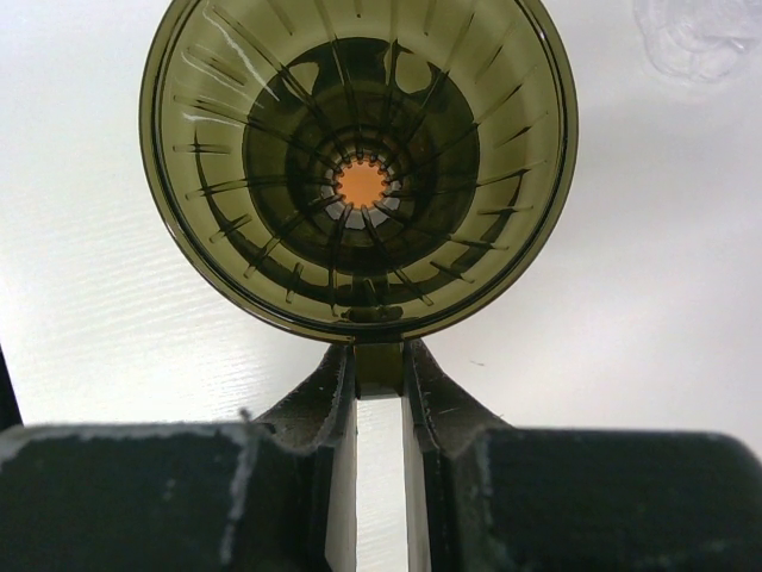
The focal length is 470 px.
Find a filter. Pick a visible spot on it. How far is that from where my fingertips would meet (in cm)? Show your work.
Where the fingertips would meet: at (382, 341), depth ≈ 14.9 cm
Filter: at (358, 161), depth ≈ 17.9 cm
Forward = object depth − fingertip depth = 17.9 − 14.9 = 3.0 cm
Right of the fingertips ≈ -0.9 cm
Down from the fingertips ≈ -6.6 cm
Total distance = √(forward² + right² + down²) = √(3.0² + (-0.9)² + (-6.6)²) = 7.3 cm
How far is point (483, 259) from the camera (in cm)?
12.6
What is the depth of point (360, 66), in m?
0.152
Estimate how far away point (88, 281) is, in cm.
30.4
